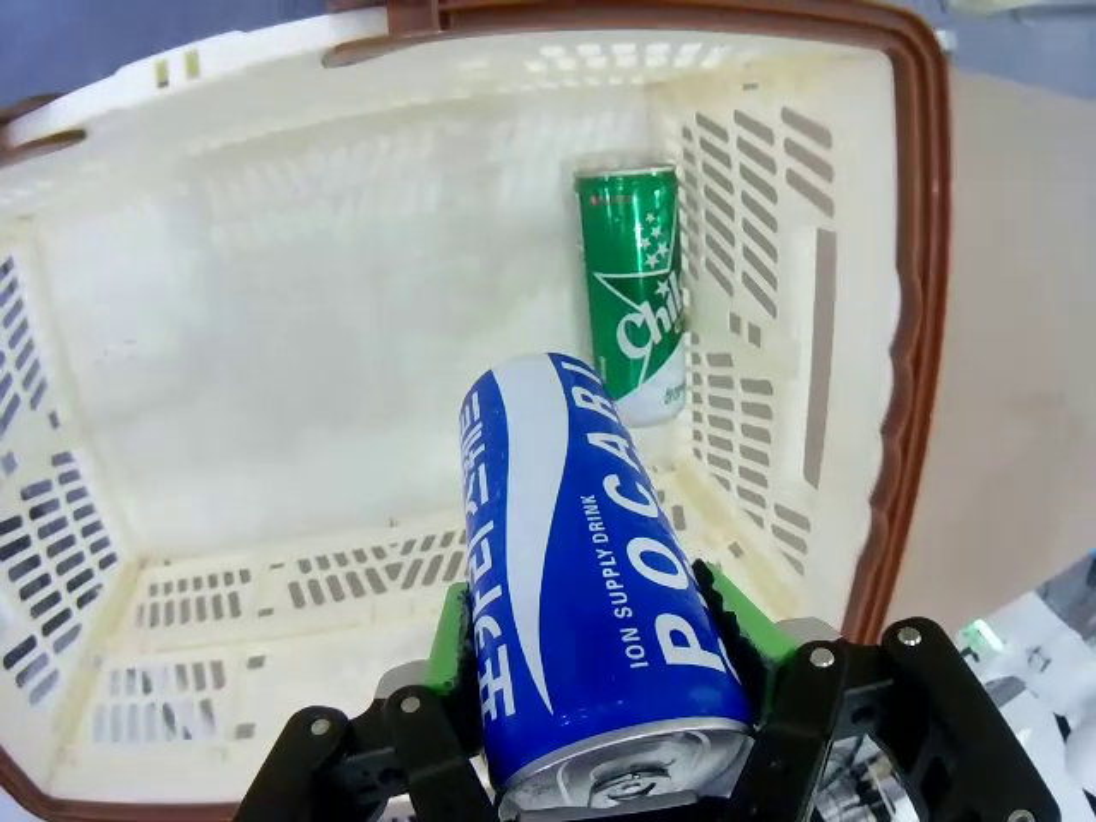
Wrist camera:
Relative to the green can @ column 637, row 291, the blue can @ column 583, row 584 in camera depth is closer.
Vertical direction of the green can @ column 637, row 291 from the blue can @ column 583, row 584 in the frame: up
